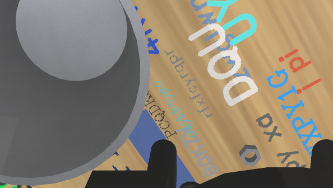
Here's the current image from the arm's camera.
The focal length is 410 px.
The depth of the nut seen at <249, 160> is 21.9 centimetres.
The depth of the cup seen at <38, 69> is 20.4 centimetres.
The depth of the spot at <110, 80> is 18.8 centimetres.
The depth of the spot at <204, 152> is 22.2 centimetres.
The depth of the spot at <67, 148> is 15.4 centimetres.
